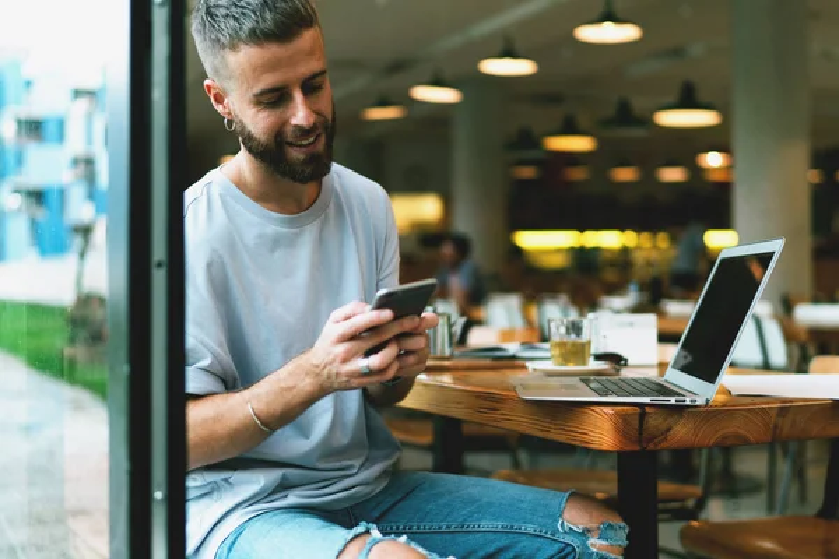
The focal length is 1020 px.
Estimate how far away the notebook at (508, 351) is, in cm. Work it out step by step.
Edges: (455, 354), (549, 350)
Actual size ≈ 23.8 cm
Size in pixels = √((549 − 455)² + (354 − 350)²) = 94 px
Distance = focal length × actual size / size in pixels = 1020 × 23.8 / 94 = 258.3 cm
